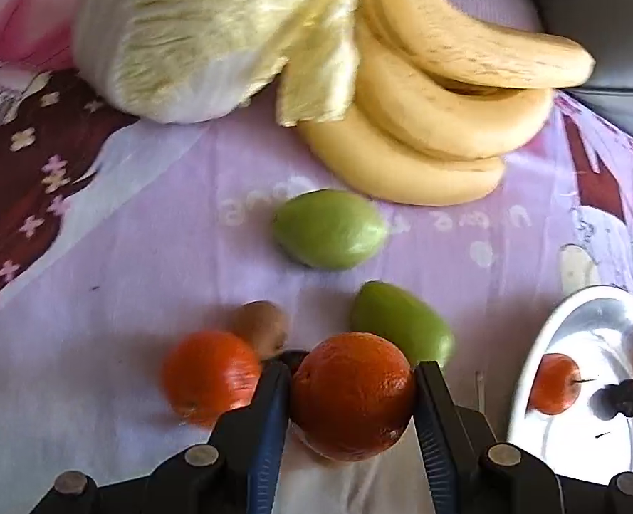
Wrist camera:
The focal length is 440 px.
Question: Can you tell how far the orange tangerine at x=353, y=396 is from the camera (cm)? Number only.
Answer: 10.5

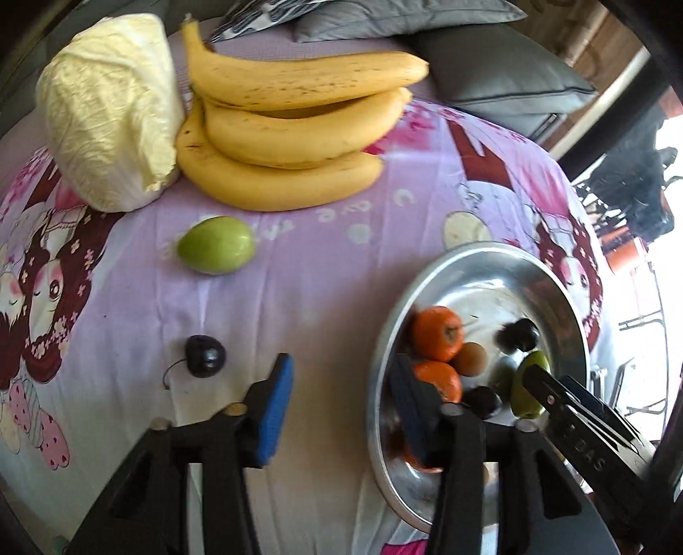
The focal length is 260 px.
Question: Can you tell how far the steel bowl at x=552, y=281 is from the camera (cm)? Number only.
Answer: 18.1

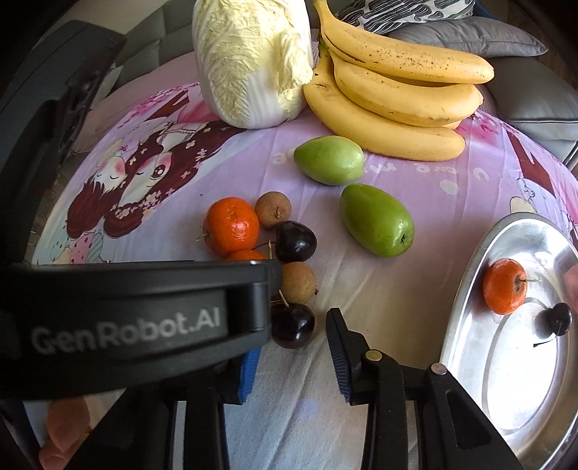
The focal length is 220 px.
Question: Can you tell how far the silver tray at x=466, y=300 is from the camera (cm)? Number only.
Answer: 8.9

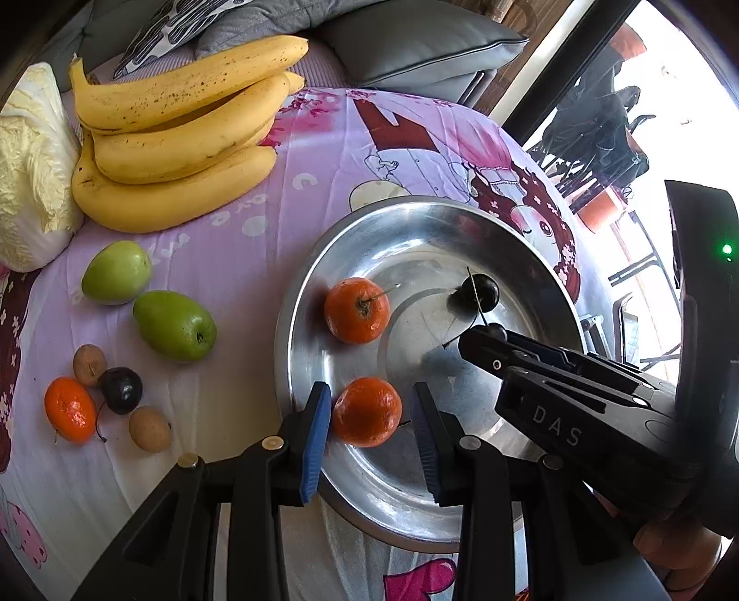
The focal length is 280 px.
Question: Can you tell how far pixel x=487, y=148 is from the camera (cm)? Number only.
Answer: 30.2

